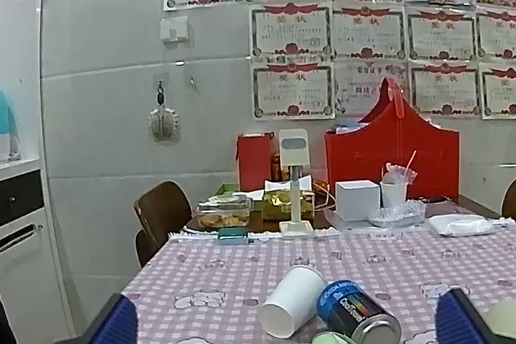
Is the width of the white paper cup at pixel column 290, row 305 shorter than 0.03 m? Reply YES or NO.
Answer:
NO.
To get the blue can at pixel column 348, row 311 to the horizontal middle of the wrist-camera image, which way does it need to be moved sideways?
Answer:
Left.
